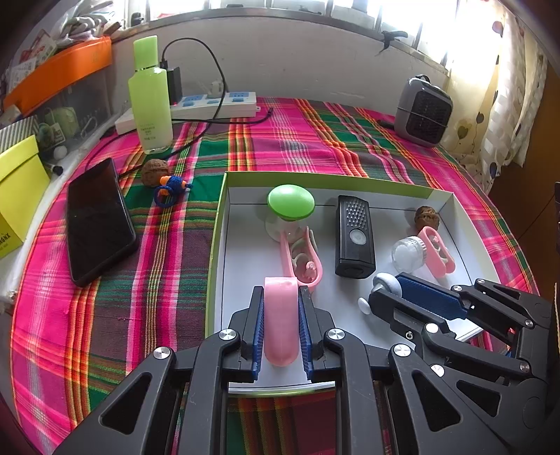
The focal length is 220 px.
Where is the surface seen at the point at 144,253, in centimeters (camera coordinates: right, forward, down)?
(-10.7, 14.7, 1.3)

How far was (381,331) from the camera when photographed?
12.8cm

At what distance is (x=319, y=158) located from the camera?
0.791ft

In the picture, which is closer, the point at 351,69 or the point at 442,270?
the point at 442,270

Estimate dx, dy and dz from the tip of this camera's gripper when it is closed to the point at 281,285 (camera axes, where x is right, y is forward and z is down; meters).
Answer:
(0.001, -0.020, -0.010)

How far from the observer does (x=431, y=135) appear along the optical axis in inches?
12.40

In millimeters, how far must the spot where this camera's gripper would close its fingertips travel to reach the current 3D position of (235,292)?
30

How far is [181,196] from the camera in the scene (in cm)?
18.3

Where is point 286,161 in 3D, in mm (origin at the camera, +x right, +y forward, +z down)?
(7, 229, -85)

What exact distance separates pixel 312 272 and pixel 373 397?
0.091 metres

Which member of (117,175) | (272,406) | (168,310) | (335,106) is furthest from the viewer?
(335,106)

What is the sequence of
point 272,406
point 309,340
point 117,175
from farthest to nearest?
point 117,175, point 272,406, point 309,340

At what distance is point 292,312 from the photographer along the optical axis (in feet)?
0.344

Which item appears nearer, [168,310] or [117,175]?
[168,310]

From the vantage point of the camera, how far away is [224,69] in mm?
374

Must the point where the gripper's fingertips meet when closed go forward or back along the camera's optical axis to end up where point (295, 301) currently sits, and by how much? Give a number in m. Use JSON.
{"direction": "back", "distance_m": 0.024}

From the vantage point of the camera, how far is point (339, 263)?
13.5 centimetres

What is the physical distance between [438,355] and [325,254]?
10.9cm

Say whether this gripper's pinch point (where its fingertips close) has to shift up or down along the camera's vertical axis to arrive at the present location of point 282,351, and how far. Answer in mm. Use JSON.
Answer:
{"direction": "down", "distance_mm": 25}

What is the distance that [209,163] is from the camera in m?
0.218

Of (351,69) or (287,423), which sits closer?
(287,423)

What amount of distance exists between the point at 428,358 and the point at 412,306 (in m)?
0.037

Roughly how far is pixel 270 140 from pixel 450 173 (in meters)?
0.334

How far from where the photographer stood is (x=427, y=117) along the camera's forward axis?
0.290 m

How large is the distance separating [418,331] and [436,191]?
16.7 cm

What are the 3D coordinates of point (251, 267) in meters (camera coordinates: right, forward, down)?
(-0.020, 0.149, 0.020)

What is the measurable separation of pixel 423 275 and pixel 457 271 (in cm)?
5.5
